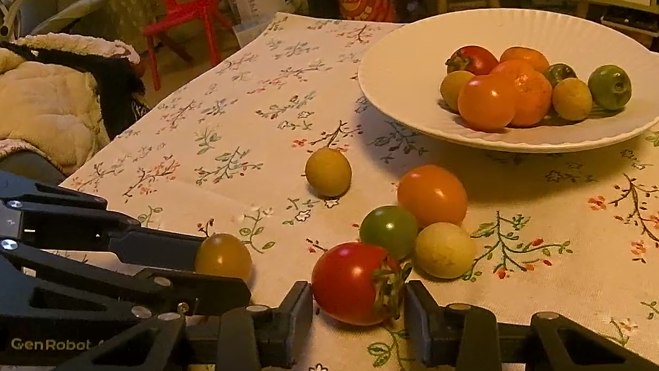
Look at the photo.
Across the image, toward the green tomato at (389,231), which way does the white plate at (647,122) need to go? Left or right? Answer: left
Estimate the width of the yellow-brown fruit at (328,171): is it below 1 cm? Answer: no
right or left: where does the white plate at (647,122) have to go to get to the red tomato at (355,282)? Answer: left
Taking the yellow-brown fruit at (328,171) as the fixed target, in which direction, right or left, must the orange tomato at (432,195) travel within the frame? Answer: left
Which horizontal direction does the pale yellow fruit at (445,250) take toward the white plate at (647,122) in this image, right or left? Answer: right
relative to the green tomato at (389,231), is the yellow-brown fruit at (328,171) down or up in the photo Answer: up
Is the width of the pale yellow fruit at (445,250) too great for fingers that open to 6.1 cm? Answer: no
